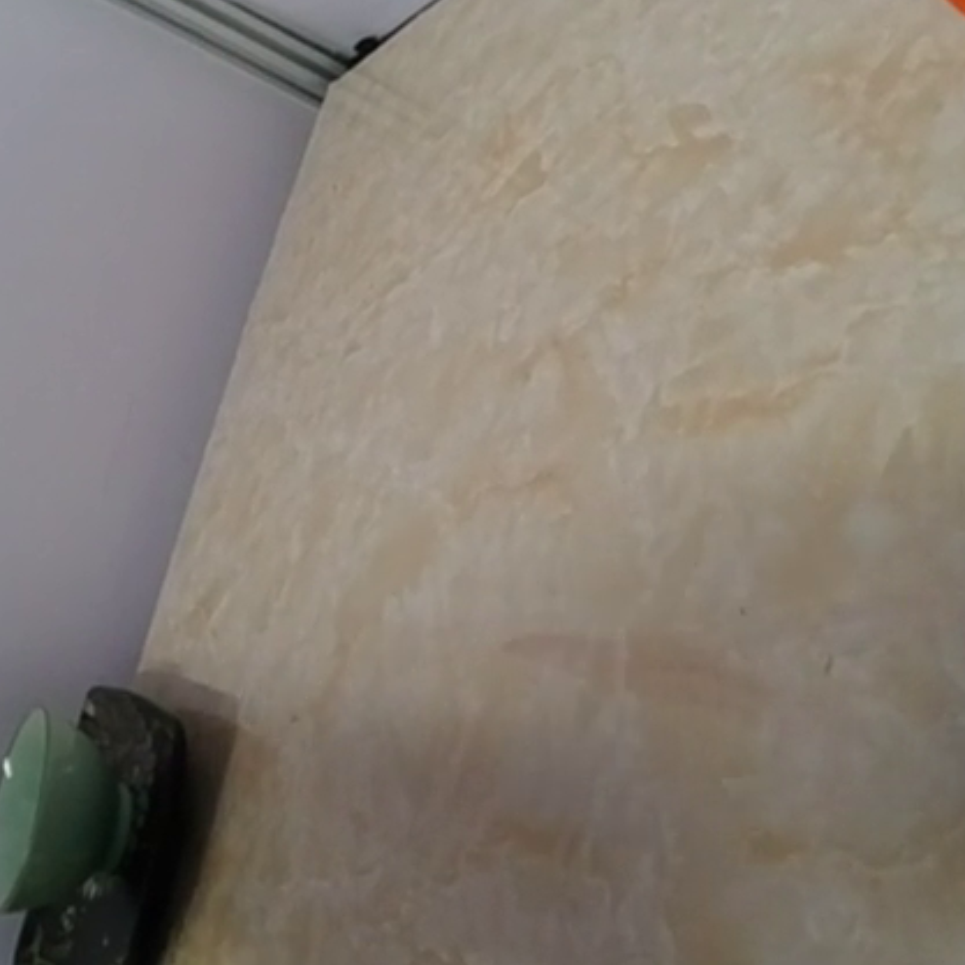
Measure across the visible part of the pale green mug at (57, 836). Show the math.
Actual span ≈ 9.5 cm
Opposite edges: (47, 902), (76, 729)
Span in pixels = √((76 − 47)² + (902 − 729)²) = 175 px
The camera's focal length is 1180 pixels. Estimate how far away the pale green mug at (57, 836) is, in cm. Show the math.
Depth = focal length × actual span ÷ span in pixels = 1180 × 9.5 ÷ 175 = 64.1 cm
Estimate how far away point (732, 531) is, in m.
0.34
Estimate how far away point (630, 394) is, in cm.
40.1
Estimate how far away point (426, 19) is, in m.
0.71
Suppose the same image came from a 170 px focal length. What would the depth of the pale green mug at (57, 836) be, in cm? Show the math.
Depth = focal length × actual span ÷ span in pixels = 170 × 9.5 ÷ 175 = 9.2 cm
